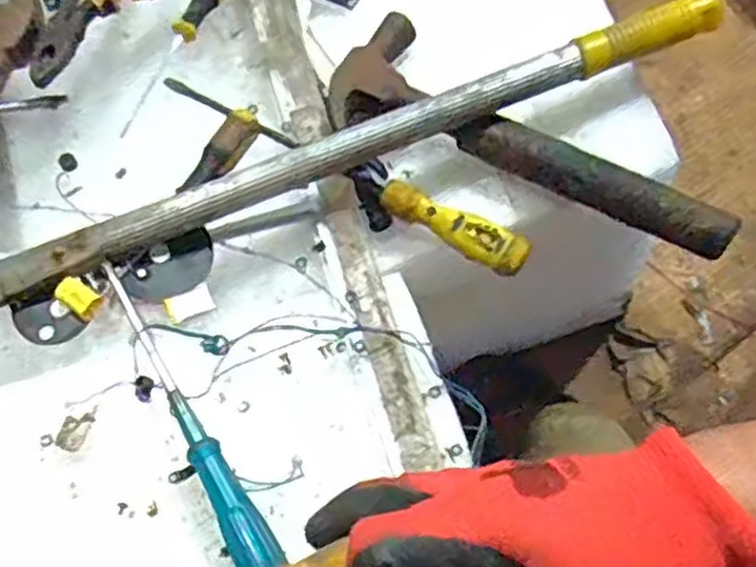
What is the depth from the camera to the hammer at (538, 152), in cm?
55.4
